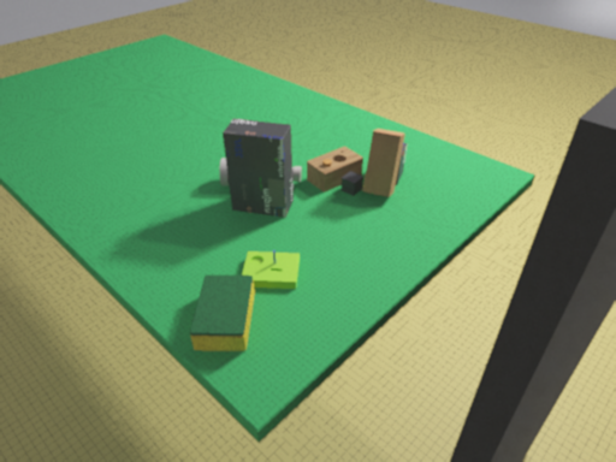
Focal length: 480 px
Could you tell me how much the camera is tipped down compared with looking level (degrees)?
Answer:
39
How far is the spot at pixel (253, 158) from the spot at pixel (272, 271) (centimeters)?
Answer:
20
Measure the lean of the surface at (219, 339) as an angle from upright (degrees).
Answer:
2
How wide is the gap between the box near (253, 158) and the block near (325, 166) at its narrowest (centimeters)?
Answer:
7
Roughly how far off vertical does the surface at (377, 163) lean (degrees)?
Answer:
21
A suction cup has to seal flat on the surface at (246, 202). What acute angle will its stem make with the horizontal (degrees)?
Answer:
0
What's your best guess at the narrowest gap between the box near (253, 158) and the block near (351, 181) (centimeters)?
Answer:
10
